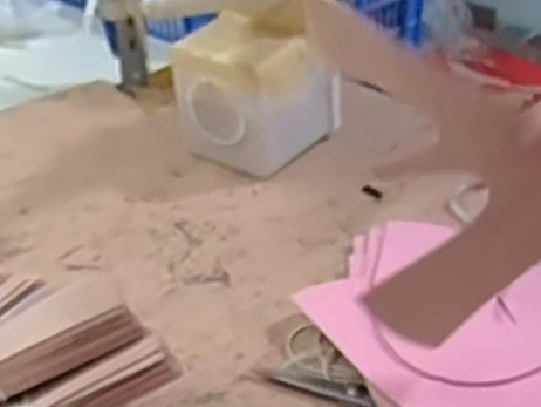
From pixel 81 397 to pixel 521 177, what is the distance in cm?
27.9

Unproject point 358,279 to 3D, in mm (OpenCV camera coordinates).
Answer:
(67, 58, 688)

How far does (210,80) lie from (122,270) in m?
0.19

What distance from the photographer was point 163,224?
31.17 inches

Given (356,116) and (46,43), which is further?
(46,43)

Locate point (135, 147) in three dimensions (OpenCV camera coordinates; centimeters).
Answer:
(-12.7, -5.3, 89.2)

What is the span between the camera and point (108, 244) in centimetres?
76.8

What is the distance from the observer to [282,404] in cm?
60.8

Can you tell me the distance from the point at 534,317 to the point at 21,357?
0.34 metres

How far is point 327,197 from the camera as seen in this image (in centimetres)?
81.4

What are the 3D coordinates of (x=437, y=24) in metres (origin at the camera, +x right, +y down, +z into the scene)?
(0.467, -0.501, 2.543)

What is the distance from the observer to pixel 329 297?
2.153 feet

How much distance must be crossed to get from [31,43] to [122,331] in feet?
2.00

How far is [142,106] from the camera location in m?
0.95

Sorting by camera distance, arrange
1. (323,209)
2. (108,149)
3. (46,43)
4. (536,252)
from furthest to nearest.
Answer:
(46,43)
(108,149)
(323,209)
(536,252)

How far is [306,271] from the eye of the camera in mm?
734

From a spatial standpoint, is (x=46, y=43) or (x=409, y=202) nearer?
(x=409, y=202)

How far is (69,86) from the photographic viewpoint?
0.99 metres

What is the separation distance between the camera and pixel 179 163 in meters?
0.88

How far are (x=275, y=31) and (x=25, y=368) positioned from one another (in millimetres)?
403

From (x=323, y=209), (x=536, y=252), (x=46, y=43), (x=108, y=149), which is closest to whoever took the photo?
(x=536, y=252)

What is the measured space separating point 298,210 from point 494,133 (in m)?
0.40
